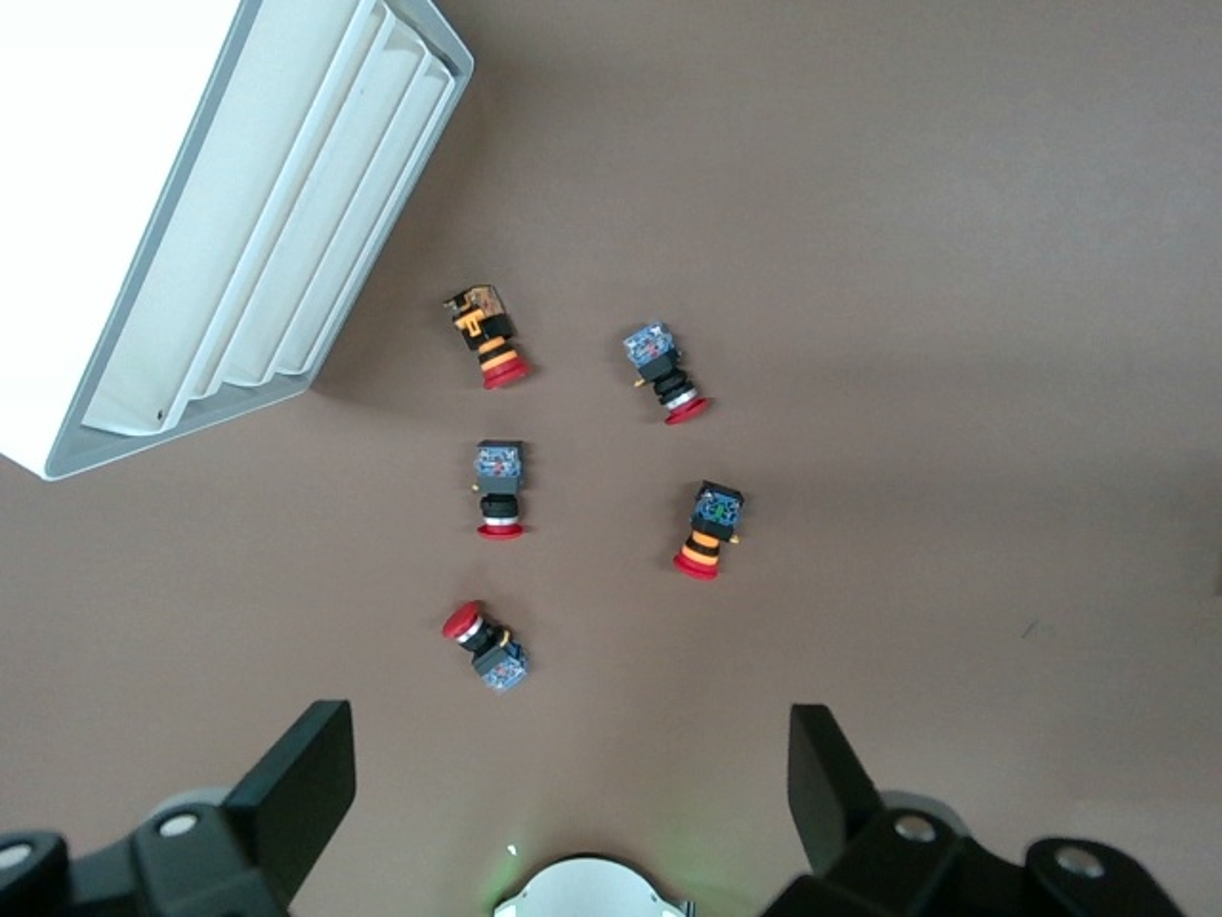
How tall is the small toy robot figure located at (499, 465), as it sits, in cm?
2.5 cm.
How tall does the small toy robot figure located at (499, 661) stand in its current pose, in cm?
2.8 cm.
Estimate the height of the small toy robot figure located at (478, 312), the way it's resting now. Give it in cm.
3.0 cm.
